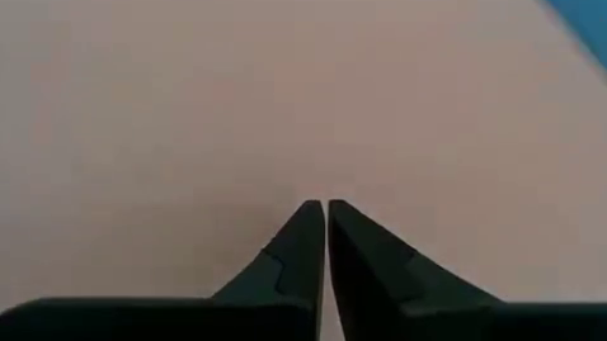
**Checking: how far is the surface at (479,271) from my camera right now, in meters? Digits only.**
0.138

**What distance is there between the surface at (479,271) and the surface at (40,146), in meters? Digits only.**
0.137

**Looking at this photo, what's the depth of the surface at (40,146), in meters? Digits only.**
0.105

